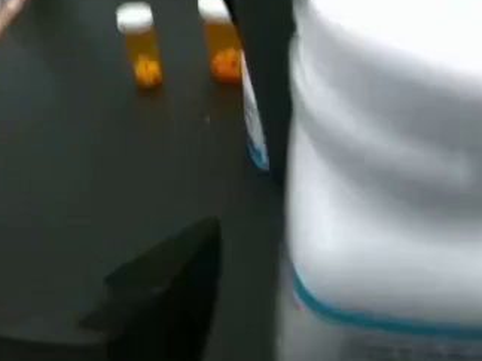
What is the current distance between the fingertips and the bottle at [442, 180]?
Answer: 0.056 meters.
